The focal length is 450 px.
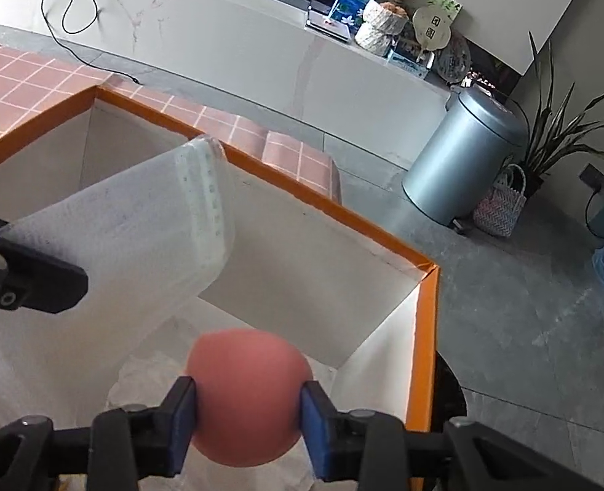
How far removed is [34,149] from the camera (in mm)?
194

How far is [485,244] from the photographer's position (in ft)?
4.847

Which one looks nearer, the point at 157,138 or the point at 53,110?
the point at 53,110

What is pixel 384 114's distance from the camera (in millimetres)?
1456

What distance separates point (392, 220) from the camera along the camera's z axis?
1325mm

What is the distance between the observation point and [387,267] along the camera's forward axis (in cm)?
24.7

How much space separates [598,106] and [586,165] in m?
0.304

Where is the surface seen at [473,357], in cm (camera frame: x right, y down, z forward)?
(42.9, 26.5, 106.0)

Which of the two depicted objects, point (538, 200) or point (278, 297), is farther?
point (538, 200)

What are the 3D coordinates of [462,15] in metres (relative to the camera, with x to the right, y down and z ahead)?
(0.587, -0.820, 1.427)

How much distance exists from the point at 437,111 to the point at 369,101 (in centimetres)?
22.7

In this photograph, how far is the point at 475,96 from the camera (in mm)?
1255

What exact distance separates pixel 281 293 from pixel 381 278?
0.202 ft

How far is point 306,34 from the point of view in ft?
4.250

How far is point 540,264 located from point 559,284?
110mm

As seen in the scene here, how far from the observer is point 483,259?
1408 mm

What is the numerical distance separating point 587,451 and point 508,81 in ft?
4.262

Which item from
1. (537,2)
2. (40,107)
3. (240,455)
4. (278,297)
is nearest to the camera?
(240,455)

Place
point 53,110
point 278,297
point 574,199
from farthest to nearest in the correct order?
point 574,199 → point 278,297 → point 53,110

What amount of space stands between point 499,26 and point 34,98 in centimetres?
158.2

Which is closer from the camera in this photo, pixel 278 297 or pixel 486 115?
pixel 278 297

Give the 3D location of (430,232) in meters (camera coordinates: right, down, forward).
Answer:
(0.392, -0.042, 1.371)

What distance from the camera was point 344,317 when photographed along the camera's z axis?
27.5 cm
